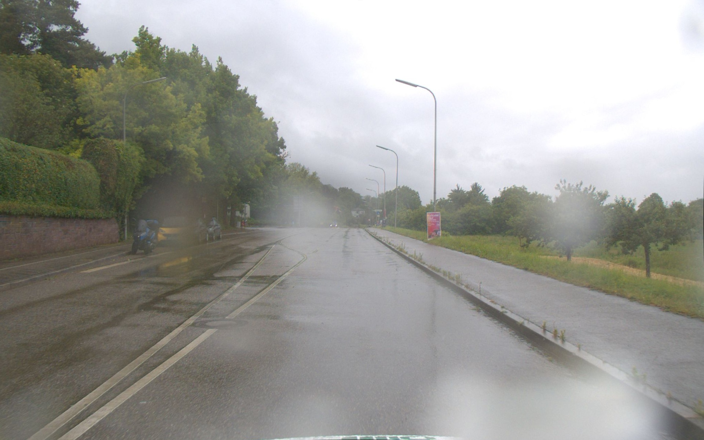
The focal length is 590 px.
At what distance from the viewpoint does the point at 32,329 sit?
787cm

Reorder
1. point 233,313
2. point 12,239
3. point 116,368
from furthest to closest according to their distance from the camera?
point 12,239 → point 233,313 → point 116,368

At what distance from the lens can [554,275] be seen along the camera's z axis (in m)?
13.6

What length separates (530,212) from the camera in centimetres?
4578

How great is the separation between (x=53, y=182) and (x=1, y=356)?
56.2ft

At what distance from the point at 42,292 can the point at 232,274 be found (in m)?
4.90

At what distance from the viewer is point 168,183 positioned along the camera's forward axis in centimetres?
4893

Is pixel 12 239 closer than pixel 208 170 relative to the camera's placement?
Yes

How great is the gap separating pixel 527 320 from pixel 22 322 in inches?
281

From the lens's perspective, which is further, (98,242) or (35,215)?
(98,242)

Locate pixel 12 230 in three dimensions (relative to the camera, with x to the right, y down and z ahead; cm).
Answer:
(-1076, 43, 1845)

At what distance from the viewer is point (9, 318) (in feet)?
28.2

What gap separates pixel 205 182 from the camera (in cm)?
4250

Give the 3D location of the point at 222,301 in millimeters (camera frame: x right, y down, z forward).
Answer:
(-2469, 1475, 10830)

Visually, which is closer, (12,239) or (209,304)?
(209,304)

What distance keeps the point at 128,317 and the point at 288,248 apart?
1958 centimetres

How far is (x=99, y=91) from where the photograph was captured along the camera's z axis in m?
36.6

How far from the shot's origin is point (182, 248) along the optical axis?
29.8 meters

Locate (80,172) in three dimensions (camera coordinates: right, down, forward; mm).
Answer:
(-11497, -1731, 24556)

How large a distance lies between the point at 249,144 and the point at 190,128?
35.2 feet

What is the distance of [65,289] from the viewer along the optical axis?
12099 mm

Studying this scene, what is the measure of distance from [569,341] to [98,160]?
2585cm

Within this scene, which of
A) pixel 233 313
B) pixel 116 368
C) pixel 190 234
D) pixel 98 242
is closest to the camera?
pixel 116 368
